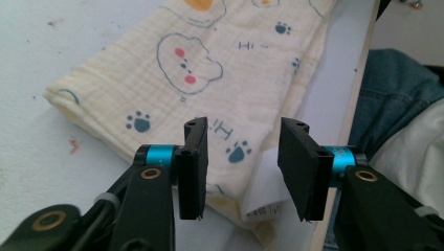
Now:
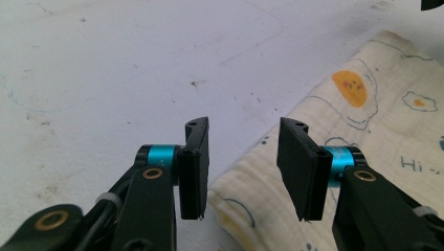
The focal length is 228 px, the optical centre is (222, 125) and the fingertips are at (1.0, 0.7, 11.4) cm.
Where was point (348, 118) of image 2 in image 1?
[189, 19]
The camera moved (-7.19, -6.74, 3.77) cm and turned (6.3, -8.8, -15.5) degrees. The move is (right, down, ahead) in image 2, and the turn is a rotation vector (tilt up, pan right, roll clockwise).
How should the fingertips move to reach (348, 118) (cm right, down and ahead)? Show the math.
In image 1: (189, 19)
Lens distortion: small
Without the rotation = (189, 19) rotated by (-6.3, 8.8, 15.5) degrees = (249, 48)
Shift in x = 249 - 348 = -99 px
Pixels from centre = 249 - 222 = 27 px
Depth = (focal length * move right - pixels from centre * move ahead) / shift = (228 * (-7.19) - 27 * 3.77) / (-99) = (-1639.32 - 101.79) / (-99) = -1741.11 / (-99) = 17.6 cm
Right of the camera = (x - centre x) * depth / focal length = (348 - 222) * 17.6 / 228 = 9.7 cm
Down from the camera = (y - centre y) * depth / focal length = (118 - 125) * 17.6 / 228 = -0.5 cm
From the fingertips = (right, down, depth) - fingertips = (9.7, -0.5, 17.6) - (1.0, 0.7, 11.4) = (8.7, -1.2, 6.2) cm
Would closing now pinch that exact spot? no
